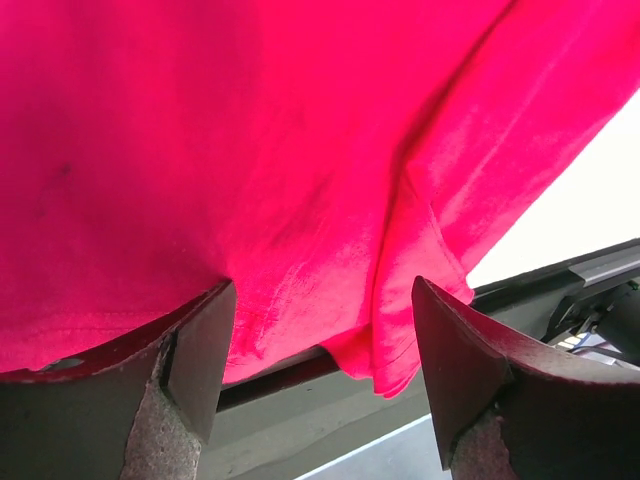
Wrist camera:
I'd like the distance from the camera to the cloth located at column 300, row 170. (Unit: inches) Reply in plain English. Write 'N/A' for anything that's not in the picture.
Answer: Depth: 5 inches.
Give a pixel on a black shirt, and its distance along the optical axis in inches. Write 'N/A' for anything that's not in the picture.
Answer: N/A
